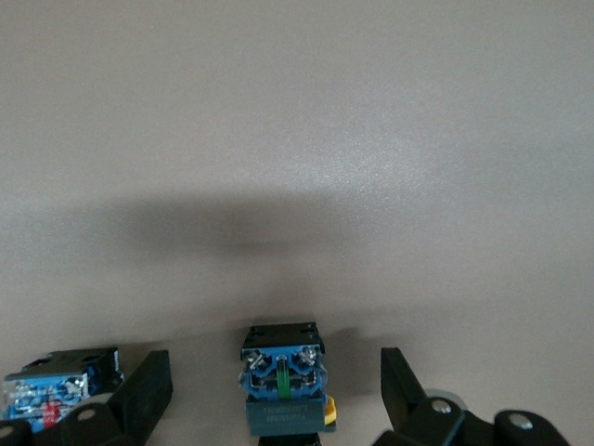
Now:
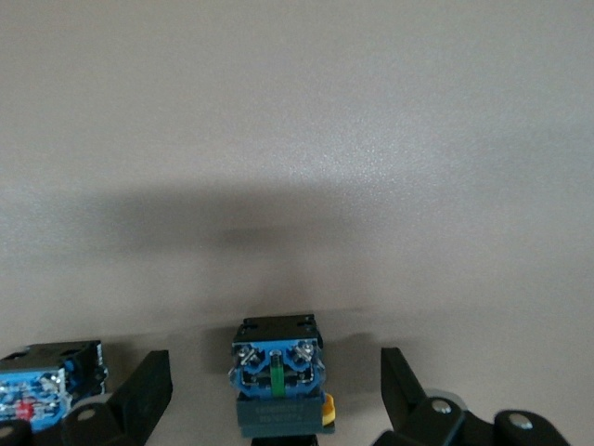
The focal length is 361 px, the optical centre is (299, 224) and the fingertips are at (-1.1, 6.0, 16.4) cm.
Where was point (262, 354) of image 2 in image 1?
[269, 359]
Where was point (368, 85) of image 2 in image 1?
[364, 111]
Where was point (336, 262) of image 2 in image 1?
[336, 273]
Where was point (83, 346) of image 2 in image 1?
[102, 352]
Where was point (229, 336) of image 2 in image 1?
[238, 342]
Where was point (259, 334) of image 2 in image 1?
[266, 340]
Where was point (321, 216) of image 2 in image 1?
[322, 232]
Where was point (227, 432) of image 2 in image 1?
[237, 431]
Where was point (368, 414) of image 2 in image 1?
[366, 409]
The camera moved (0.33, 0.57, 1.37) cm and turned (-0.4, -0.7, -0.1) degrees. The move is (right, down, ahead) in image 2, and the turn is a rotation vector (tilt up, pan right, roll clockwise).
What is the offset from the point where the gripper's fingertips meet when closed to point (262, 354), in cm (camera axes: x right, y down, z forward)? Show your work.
Match in image 1: (269, 359)
Lens distortion: small
Corrected for the turn = (269, 359) rotated by (0.4, 0.7, 0.1) degrees = (273, 356)
Shift in x = 273 − 262 = 11 px
Pixels from centre = 273 − 299 = -26 px
Depth = (focal length × move right − pixels from centre × move ahead) ÷ shift = (361 × 0.33 − (-26) × 1.37) ÷ 11 = (119.13 − (-35.62)) ÷ 11 = 154.75 ÷ 11 = 14.1 cm
Right of the camera = (x − centre x) × depth ÷ focal length = (262 − 299) × 14.1 ÷ 361 = -1.4 cm
Down from the camera = (y − centre y) × depth ÷ focal length = (354 − 224) × 14.1 ÷ 361 = 5.1 cm
Offset = (right, down, depth) − fingertips = (-1.4, 5.1, 14.1) − (-1.1, 6.0, 16.4) = (-0.3, -0.9, -2.3) cm
Would closing now pinch that exact spot? maybe
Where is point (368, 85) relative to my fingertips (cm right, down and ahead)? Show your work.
Match in image 1: (364, 111)
Lens distortion: small
Corrected for the turn = (364, 111) rotated by (0.4, 0.7, 0.1) degrees = (369, 108)
Shift in y = 108 − 85 = 23 px
Pixels from centre = 108 − 224 = -116 px
Depth = (focal length × move down − pixels from centre × move ahead) ÷ shift = (361 × 0.57 − (-116) × 1.37) ÷ 23 = (205.77 − (-158.92)) ÷ 23 = 364.69 ÷ 23 = 15.9 cm
Right of the camera = (x − centre x) × depth ÷ focal length = (368 − 299) × 15.9 ÷ 361 = 3.0 cm
Down from the camera = (y − centre y) × depth ÷ focal length = (85 − 224) × 15.9 ÷ 361 = -6.1 cm
Offset = (right, down, depth) − fingertips = (3.0, -6.1, 15.9) − (-1.1, 6.0, 16.4) = (4.1, -12.1, -0.5) cm
Would closing now pinch that exact spot? no
